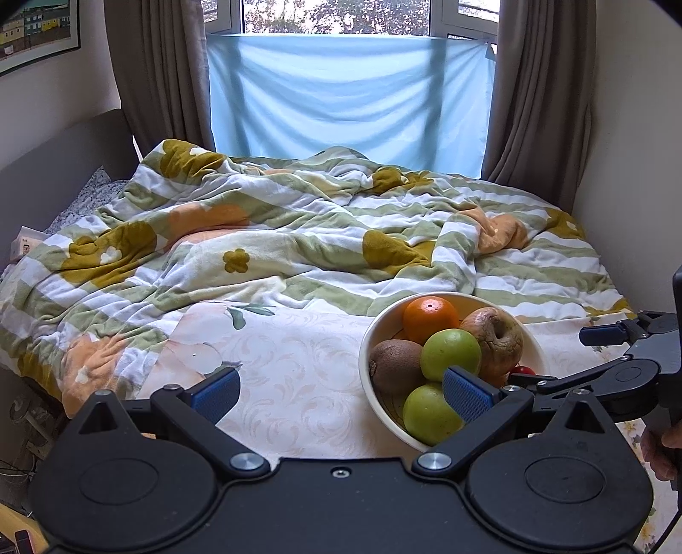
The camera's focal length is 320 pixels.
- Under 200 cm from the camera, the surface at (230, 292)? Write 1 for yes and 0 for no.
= 1
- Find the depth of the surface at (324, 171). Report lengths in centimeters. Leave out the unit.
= 109
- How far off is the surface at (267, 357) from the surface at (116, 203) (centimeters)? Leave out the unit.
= 90
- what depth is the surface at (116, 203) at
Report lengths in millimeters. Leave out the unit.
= 819
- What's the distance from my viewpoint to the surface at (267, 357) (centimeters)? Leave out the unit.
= 33
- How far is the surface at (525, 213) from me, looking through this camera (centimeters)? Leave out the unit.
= 90
